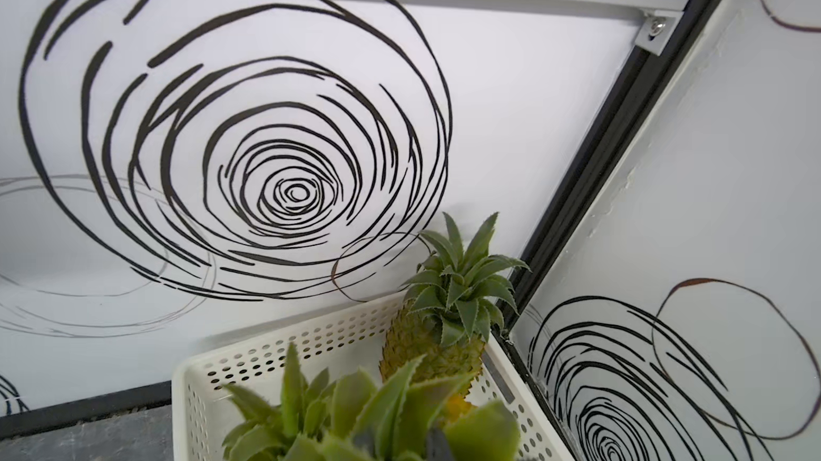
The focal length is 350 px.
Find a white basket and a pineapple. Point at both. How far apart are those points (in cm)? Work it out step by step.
White basket: pixel (339, 341), depth ≈ 45.2 cm
Pineapple: pixel (444, 321), depth ≈ 32.4 cm
Difference in the image plane ≈ 12.8 cm
Depth difference = 45.2 - 32.4 = 12.8 cm
Distance = √(difference in the image plane² + depth difference²) = √(12.8² + 12.8²) = 18.1 cm
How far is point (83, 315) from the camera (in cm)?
34.2
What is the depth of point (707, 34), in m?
0.288
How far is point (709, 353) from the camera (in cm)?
31.0
